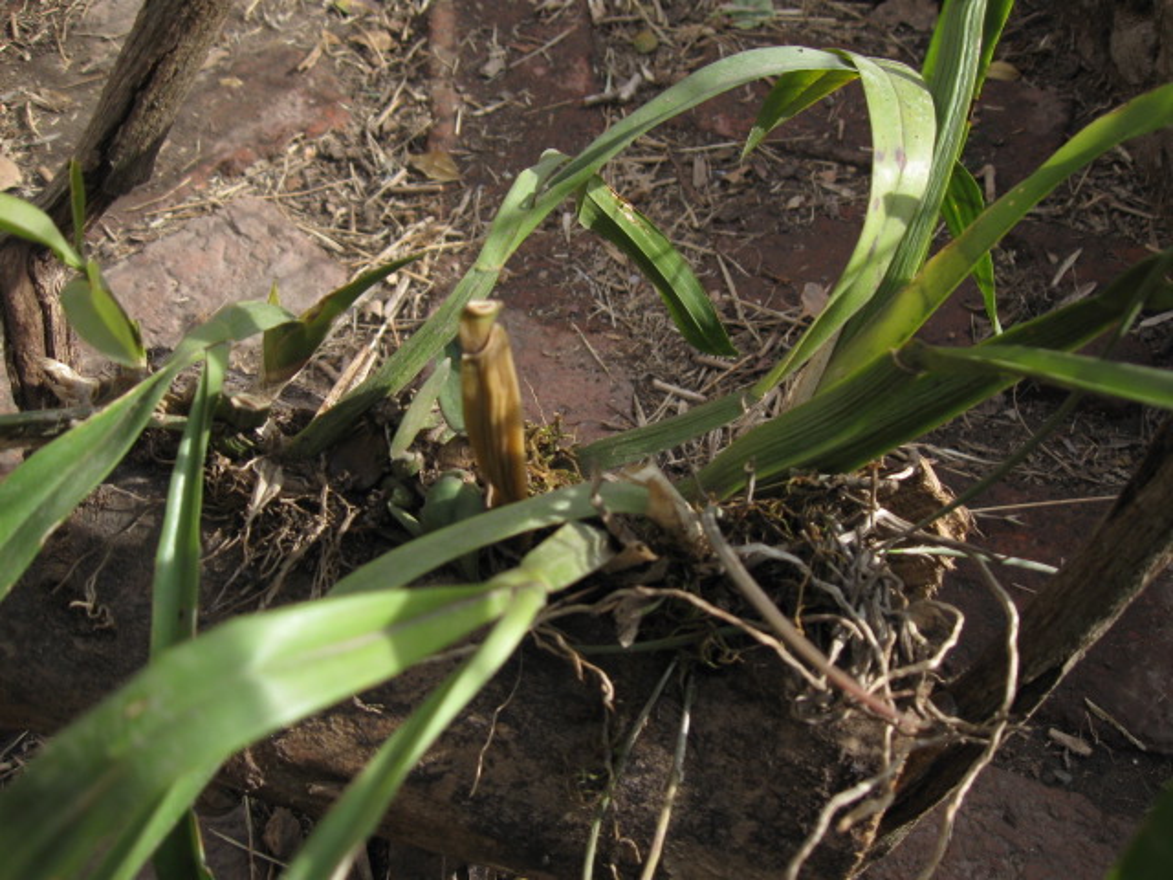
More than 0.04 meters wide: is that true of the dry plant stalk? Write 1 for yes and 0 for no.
0
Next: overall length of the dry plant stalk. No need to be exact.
0.08 meters
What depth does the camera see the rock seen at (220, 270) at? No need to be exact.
1.04 meters
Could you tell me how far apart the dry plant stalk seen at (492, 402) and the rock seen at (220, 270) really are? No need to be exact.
0.50 meters
